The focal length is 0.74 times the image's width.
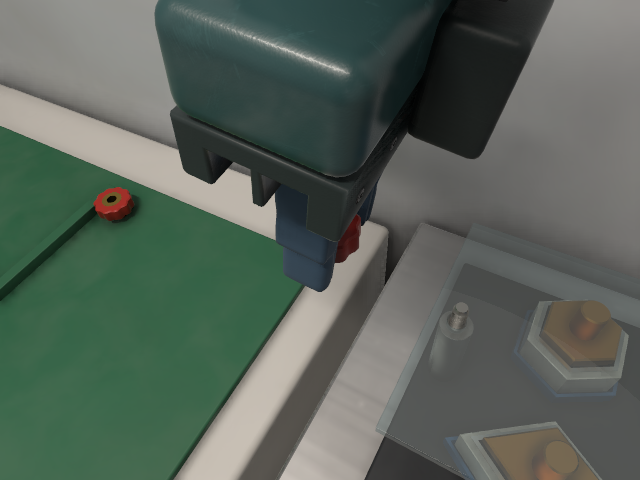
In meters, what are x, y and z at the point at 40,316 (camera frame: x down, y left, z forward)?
(0.059, 0.214, 0.367)

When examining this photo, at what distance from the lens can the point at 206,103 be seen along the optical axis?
0.328 feet

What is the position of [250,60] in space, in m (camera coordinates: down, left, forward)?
(-0.032, 0.012, 0.086)

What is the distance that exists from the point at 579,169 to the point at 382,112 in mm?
242

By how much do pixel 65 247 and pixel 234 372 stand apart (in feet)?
0.649

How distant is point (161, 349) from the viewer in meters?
0.343

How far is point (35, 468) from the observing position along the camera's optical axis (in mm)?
296

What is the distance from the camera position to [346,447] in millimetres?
281

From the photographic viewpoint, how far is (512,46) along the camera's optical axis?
102 mm

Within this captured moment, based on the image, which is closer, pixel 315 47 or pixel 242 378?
pixel 315 47

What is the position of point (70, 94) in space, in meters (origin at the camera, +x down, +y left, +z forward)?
(-0.164, 0.281, 0.537)

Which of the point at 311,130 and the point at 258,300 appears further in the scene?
the point at 258,300

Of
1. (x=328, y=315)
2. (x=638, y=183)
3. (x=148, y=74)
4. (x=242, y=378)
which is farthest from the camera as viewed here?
(x=148, y=74)

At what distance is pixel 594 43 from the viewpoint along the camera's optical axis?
0.236 meters

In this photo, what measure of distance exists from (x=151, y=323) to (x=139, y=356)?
2.7 centimetres

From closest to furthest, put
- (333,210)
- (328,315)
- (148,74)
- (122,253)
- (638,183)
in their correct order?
(333,210)
(638,183)
(328,315)
(122,253)
(148,74)

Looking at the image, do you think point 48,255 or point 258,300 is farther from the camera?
point 48,255

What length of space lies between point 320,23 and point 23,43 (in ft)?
1.826

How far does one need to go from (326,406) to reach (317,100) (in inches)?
9.78

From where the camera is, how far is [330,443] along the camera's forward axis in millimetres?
283

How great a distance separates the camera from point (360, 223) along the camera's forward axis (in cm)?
21.2

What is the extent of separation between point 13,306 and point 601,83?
427 mm

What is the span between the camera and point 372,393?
301 mm
